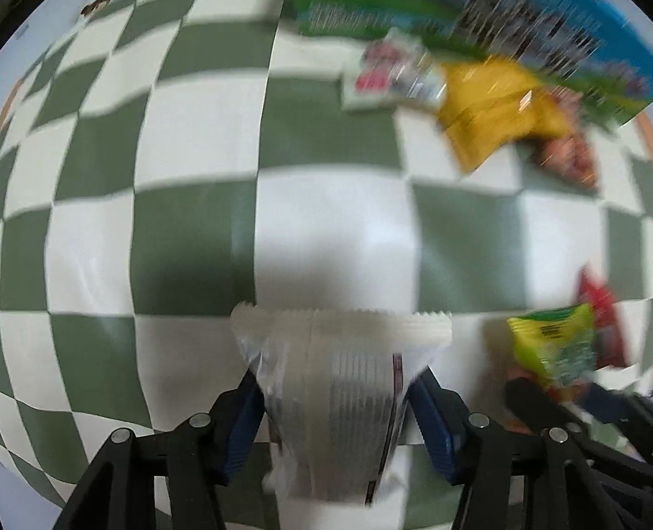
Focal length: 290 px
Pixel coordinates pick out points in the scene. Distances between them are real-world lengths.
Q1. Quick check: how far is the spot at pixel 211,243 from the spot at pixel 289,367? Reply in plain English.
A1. About 8.8 cm.

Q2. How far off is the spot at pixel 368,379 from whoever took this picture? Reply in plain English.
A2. 9.3 cm from the camera.

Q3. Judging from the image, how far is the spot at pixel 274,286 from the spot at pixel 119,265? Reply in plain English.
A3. Somewhere around 10.5 cm.

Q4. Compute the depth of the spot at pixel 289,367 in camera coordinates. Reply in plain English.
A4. 9.6 cm, roughly.

